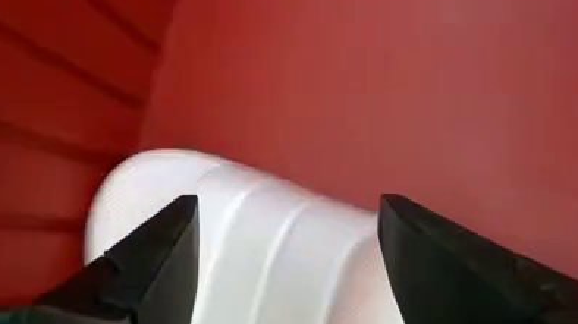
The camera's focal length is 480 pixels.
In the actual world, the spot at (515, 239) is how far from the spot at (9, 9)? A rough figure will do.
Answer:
The distance is about 20 cm.
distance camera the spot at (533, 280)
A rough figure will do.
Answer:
It's 7 cm away.
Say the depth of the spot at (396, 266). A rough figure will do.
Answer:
About 10 cm.
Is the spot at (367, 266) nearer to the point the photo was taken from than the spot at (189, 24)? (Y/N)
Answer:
Y.
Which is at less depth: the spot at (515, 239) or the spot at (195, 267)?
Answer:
The spot at (195, 267), by the look of it.
